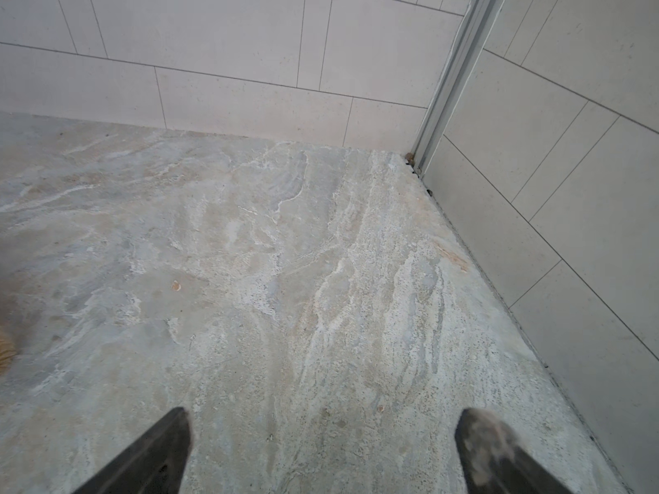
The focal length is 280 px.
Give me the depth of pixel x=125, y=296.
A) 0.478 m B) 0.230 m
B)
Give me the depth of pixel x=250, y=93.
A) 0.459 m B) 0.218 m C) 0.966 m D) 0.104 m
A)
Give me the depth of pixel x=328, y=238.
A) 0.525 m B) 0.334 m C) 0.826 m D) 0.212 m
B)
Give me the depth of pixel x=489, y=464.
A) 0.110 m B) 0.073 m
B)
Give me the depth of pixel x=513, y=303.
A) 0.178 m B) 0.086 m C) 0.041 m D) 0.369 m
D)
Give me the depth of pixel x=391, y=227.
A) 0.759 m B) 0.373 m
B)
